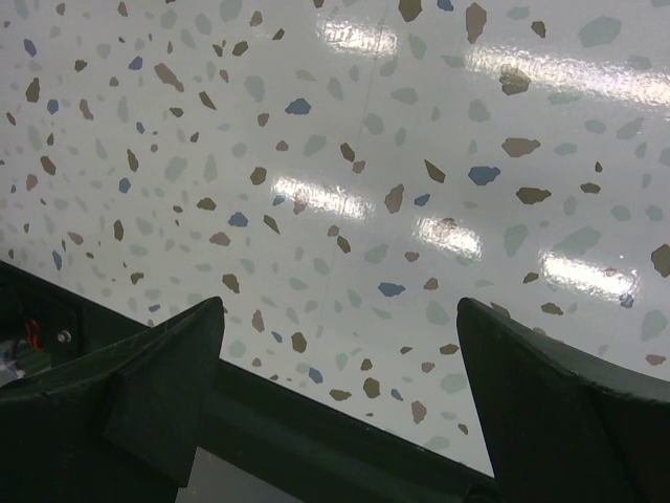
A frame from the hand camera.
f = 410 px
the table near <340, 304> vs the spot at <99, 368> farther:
the table near <340, 304>
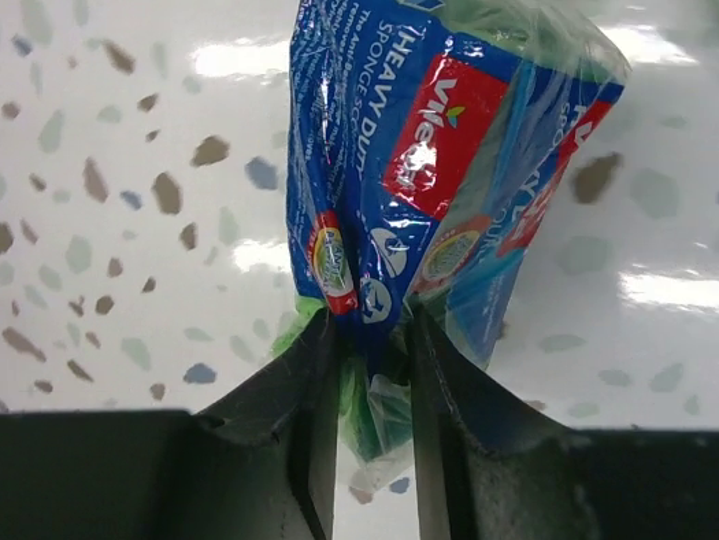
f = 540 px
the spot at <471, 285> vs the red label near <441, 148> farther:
the spot at <471, 285>
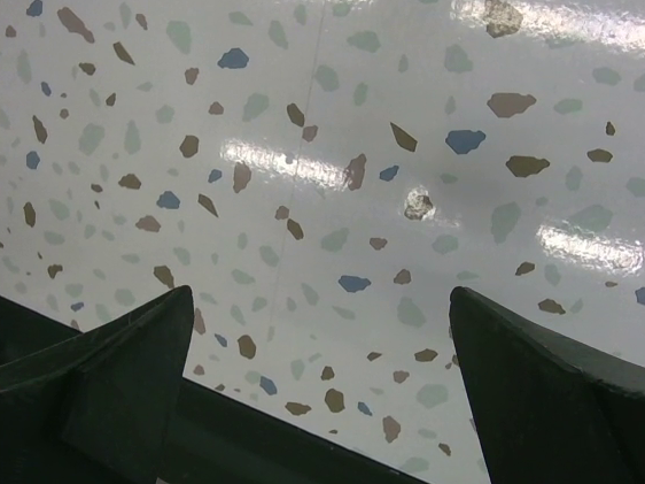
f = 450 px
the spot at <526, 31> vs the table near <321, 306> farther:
the table near <321, 306>
